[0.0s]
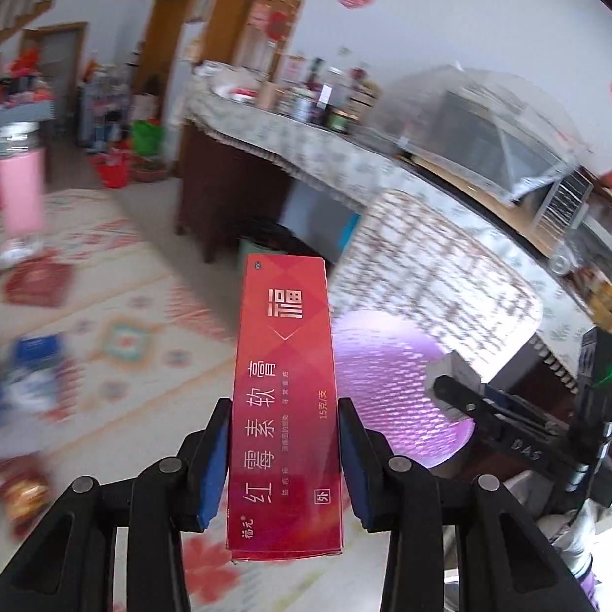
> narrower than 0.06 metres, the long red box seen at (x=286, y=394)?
yep
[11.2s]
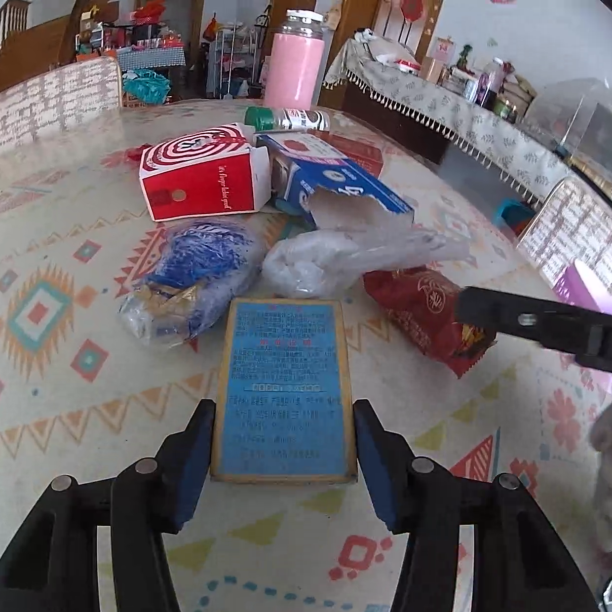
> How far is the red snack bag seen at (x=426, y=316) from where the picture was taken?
0.144 metres
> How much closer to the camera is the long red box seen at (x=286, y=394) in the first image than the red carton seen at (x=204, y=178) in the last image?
0.065 metres
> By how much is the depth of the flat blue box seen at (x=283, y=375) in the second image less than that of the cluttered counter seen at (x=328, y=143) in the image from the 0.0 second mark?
0.737 metres
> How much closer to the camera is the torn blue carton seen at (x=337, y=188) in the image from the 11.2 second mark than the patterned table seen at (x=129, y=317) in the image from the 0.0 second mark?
0.136 metres
